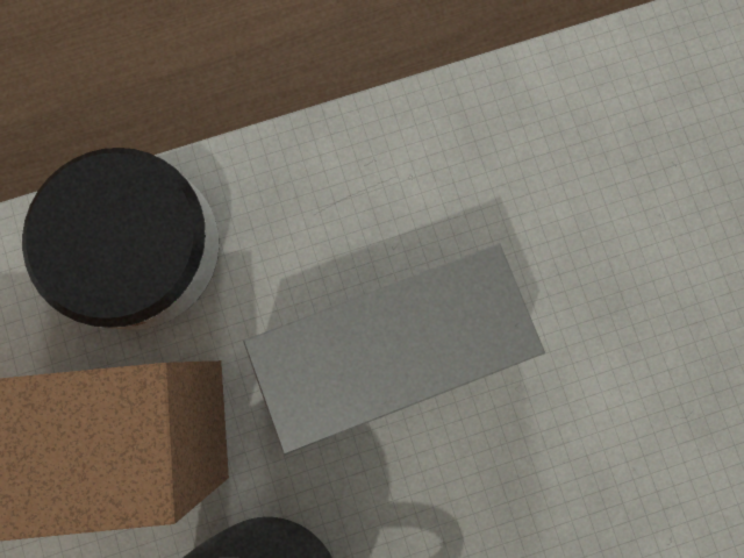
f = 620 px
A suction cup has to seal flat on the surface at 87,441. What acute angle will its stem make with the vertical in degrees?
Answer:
about 0°
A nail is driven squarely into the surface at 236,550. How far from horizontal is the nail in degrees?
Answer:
about 1°
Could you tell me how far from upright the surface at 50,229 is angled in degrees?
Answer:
about 90°
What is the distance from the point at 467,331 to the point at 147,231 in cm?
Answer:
about 15 cm
